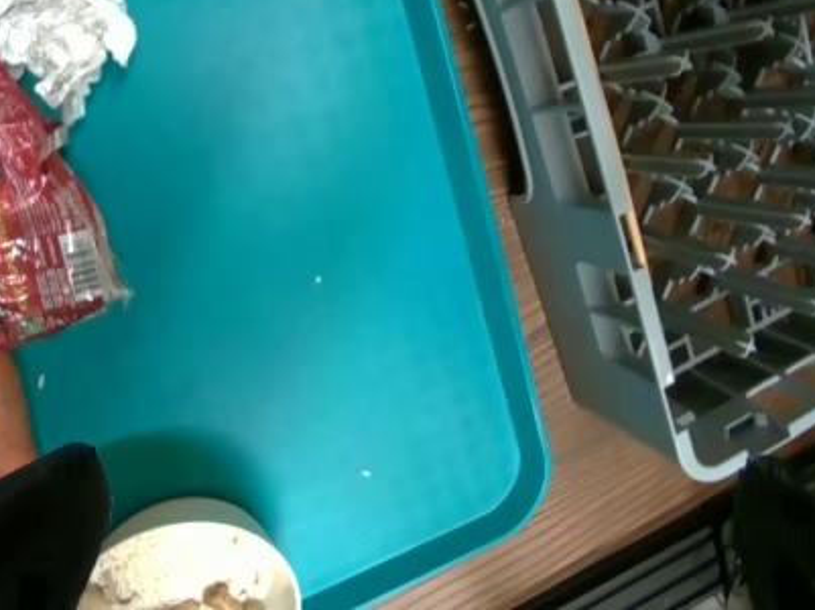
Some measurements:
The teal tray seen at (301, 385) lies to the gripper's left.
In the pointing direction, the distance still to close between the jaws and the teal tray seen at (301, 385) is 9.2 inches.
